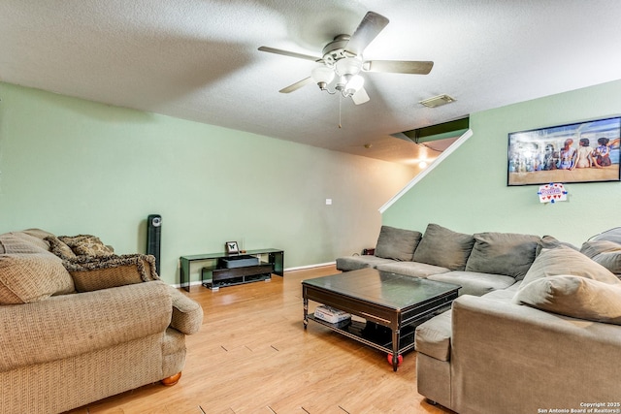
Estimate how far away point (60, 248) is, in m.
2.428
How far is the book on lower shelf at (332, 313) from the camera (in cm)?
246.1
